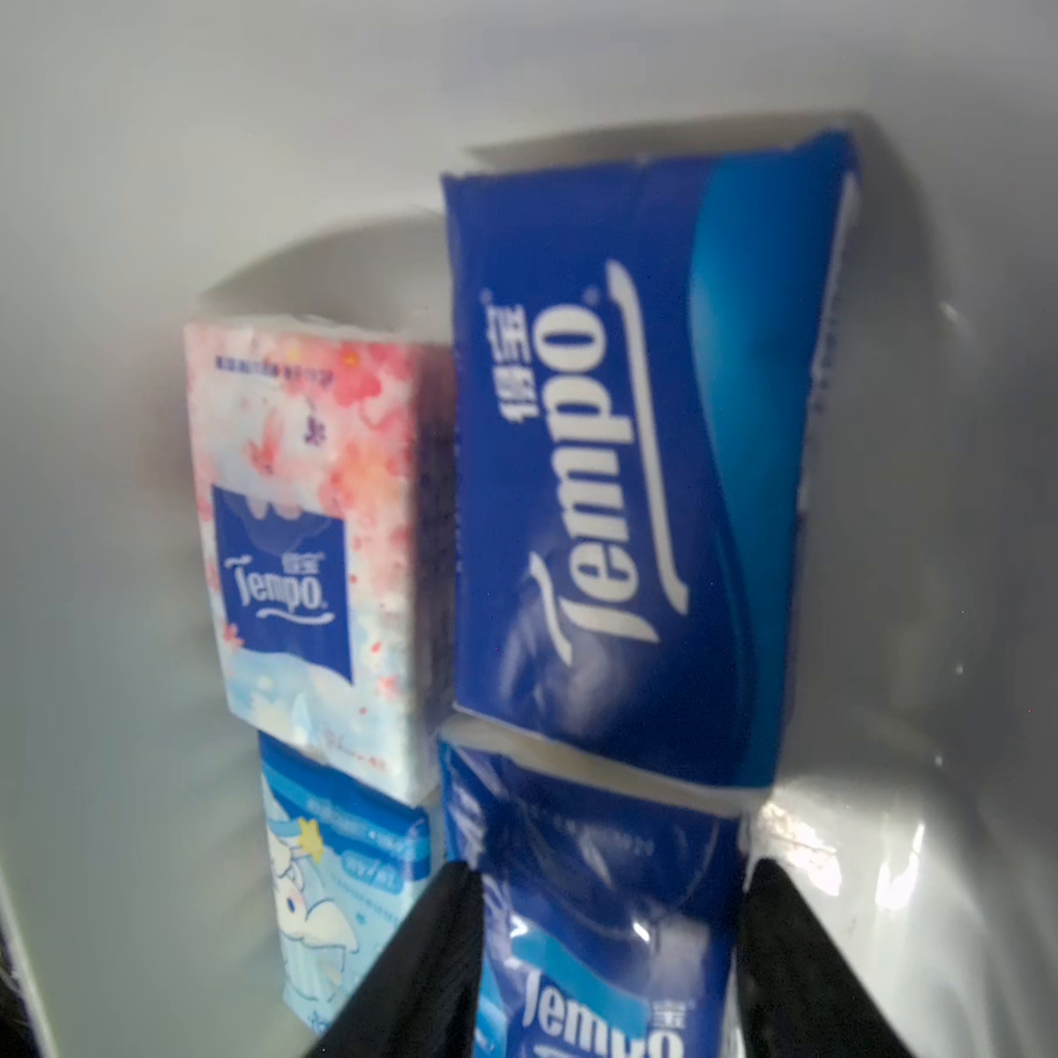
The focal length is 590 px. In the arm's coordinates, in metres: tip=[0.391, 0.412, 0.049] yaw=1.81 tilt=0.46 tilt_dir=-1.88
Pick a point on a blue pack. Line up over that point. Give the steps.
Blue pack: at (607, 961)
Going straight down, the gripper lands at: (605, 883)
Offset right in the picture ≈ 0.002 m
Offset up in the picture ≈ -0.008 m
Picture right, in the arm's axes = (cos(yaw), sin(yaw)) = (cos(1.81), sin(1.81)) = (-0.237, 0.972)
Picture up, in the arm's axes = (-sin(yaw), cos(yaw)) = (-0.972, -0.237)
Move = offset right × picture right + offset up × picture up = 0.002 × (-0.237, 0.972) + (-0.008) × (-0.972, -0.237) = (0.007, 0.004) m
Target = tip + move = (0.391, 0.412) + (0.007, 0.004) = (0.398, 0.416) m
Distance to move = √(0.007² + 0.004²) = 0.008 m
Already lined up (within 0.02 m)? 0.008 < 0.02, so yes
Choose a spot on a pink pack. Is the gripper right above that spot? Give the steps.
Pink pack: at (314, 550)
Going straight down, the gripper lands at: (605, 883)
Offset right in the picture ≈ -0.048 m
Offset up in the picture ≈ 0.048 m
Picture right, in the arm's axes = (cos(yaw), sin(yaw)) = (cos(1.81), sin(1.81)) = (-0.237, 0.972)
Picture up, in the arm's axes = (-sin(yaw), cos(yaw)) = (-0.972, -0.237)
Move = offset right × picture right + offset up × picture up = -0.048 × (-0.237, 0.972) + 0.048 × (-0.972, -0.237) = (-0.035, -0.058) m
Target = tip + move = (0.391, 0.412) + (-0.035, -0.058) = (0.356, 0.354) m
Distance to move = √((-0.035)² + (-0.058)²) = 0.068 m
Lined up (within 0.02 m)? 0.068 ≥ 0.02, so no
